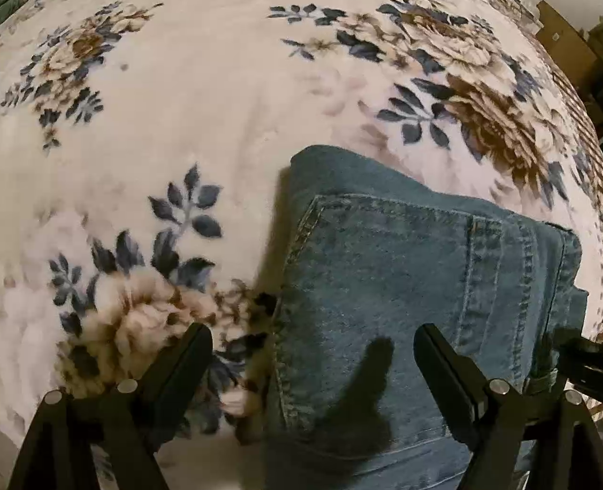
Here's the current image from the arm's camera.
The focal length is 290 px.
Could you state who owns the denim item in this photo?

The owner of the denim item cannot be determined from the photograph.

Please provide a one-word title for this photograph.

Denim

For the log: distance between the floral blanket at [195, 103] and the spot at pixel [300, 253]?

15.1 centimeters.

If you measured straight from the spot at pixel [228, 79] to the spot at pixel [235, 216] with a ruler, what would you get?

11.5 centimeters.

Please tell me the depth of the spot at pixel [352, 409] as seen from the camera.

11.1 centimeters.

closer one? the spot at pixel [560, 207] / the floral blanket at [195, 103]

The floral blanket at [195, 103].

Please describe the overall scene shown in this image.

A folded blue denim garment lies on a light-coloured fabric printed with brown and cream flowers and dark bluish leaves. Two dark gripper fingers extend into the view from the bottom of the frame, and one casts a shadow on the denim.

